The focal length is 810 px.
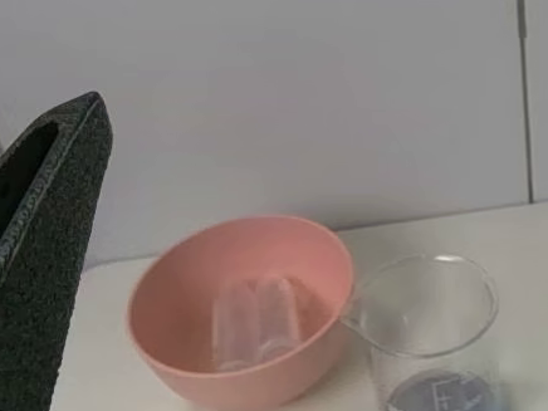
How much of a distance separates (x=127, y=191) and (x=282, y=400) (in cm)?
23.4

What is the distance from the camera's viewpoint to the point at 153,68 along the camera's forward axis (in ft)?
1.962

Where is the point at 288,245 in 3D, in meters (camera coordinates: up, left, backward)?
(-0.028, -0.013, -0.591)

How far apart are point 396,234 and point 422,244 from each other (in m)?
0.026

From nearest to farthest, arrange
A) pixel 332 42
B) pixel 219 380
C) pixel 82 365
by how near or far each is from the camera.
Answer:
pixel 219 380 < pixel 332 42 < pixel 82 365

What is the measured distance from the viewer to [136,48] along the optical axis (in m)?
0.589

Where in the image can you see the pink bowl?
(177, 363)

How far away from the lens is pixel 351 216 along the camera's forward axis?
0.672 m

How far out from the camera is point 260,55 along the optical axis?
23.09 inches

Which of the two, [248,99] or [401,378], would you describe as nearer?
[401,378]

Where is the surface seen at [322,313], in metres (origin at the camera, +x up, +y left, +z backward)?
(-0.076, -0.036, -0.583)

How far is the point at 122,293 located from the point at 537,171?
35.0cm

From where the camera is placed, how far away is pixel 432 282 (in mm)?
473

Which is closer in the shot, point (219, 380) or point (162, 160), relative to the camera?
point (219, 380)

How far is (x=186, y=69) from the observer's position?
598 mm

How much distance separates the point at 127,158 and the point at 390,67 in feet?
0.712

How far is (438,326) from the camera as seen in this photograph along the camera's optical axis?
485 mm

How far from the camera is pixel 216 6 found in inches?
22.26
